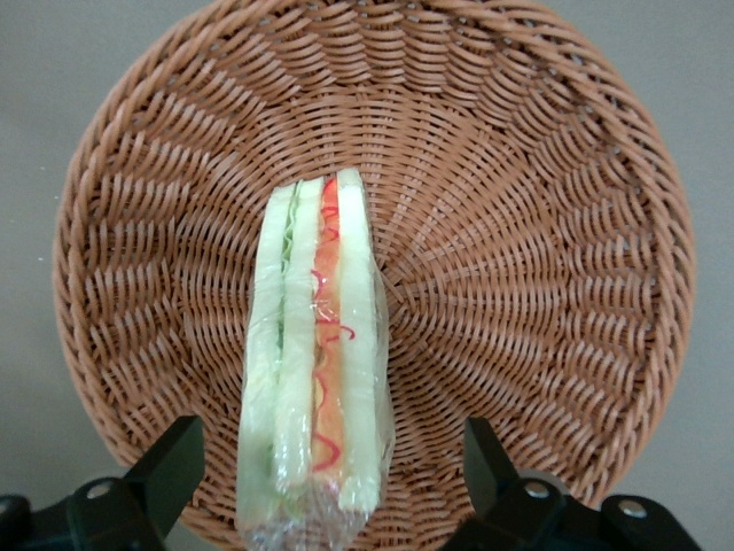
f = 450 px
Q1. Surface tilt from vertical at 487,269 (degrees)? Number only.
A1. 87

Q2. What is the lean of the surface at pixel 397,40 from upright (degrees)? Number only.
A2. 33

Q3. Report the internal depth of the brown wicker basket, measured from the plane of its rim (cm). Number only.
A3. 4.9

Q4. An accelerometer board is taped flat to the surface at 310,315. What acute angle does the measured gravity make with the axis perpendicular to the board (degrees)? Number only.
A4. 40

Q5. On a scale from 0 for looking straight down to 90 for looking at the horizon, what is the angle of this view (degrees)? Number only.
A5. 10

